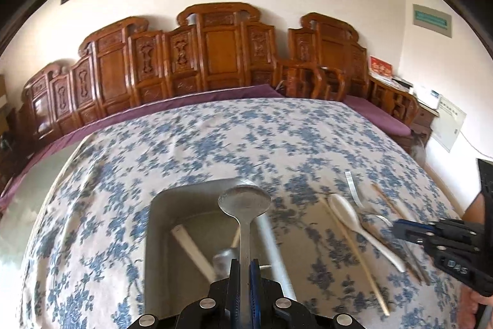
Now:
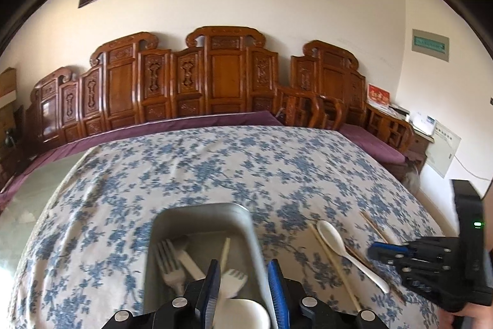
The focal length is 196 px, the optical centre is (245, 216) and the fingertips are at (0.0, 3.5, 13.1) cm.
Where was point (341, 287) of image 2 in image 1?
[357, 266]
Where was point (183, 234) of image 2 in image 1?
[185, 216]
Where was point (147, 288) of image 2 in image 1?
[149, 277]
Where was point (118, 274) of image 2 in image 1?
[120, 265]
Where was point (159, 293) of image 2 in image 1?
[162, 283]
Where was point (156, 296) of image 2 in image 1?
[159, 286]
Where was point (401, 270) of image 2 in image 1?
[433, 248]
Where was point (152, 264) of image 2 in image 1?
[153, 251]
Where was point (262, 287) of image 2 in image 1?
[274, 269]
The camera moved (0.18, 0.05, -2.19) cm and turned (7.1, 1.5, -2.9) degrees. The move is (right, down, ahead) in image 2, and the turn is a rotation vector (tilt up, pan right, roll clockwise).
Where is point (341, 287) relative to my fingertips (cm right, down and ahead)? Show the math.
Same point in image 1: (357, 266)
Lens distortion: too large to triangulate
Estimated depth ~ 22.9 cm
Right of the camera ~ 12.9 cm
Down from the camera ~ 9.6 cm
Offset = (right, down, depth) - fingertips = (12.9, 9.6, 22.9) - (0.0, 3.5, 13.1) = (12.9, 6.1, 9.8) cm
Between the fingers? no
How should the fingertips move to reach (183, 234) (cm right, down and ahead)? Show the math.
Same point in image 1: (185, 216)
Lens distortion: small
Corrected for the turn = (185, 216) rotated by (-7.1, -1.5, 2.9) degrees = (178, 237)
Parallax in x = 178 - 183 = -5 px, too small to triangulate
Estimated depth ~ 26.8 cm
Right of the camera ~ -8.7 cm
Down from the camera ~ 2.6 cm
Offset = (right, down, depth) - fingertips = (-8.7, 2.6, 26.8) - (0.0, 3.5, 13.1) = (-8.7, -0.9, 13.7) cm
Between the fingers? no
